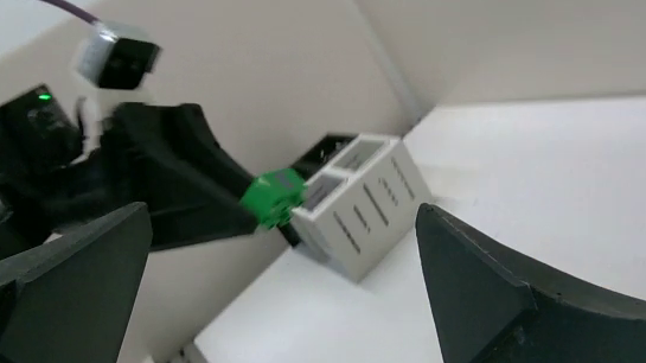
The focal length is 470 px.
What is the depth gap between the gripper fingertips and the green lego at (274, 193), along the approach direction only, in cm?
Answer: 7.9 cm
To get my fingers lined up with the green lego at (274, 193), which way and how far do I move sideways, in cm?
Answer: 1.0 cm to the left
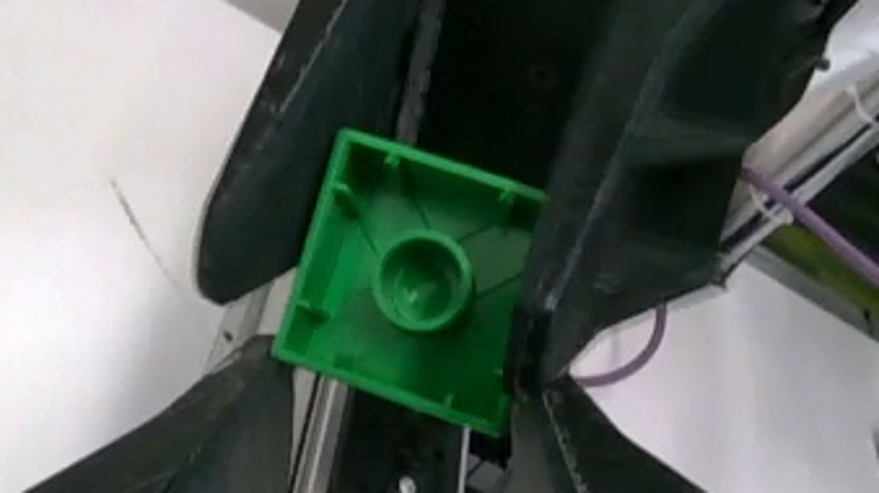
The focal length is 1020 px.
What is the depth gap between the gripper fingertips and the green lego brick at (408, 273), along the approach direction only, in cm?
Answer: 0.8 cm
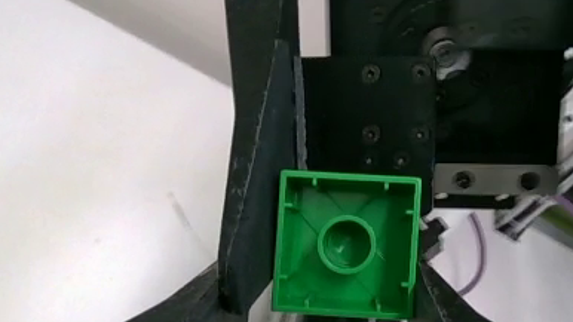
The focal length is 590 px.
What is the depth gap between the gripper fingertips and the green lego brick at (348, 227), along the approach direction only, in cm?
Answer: 0.6 cm
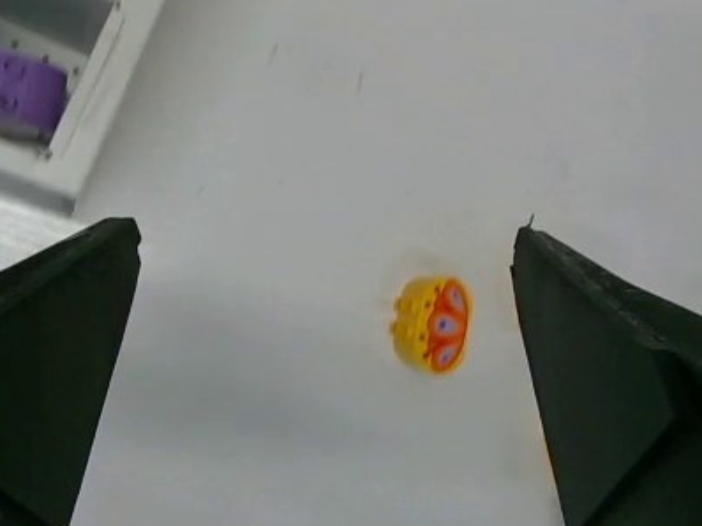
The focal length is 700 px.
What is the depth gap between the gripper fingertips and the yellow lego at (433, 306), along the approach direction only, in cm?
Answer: 13.1 cm
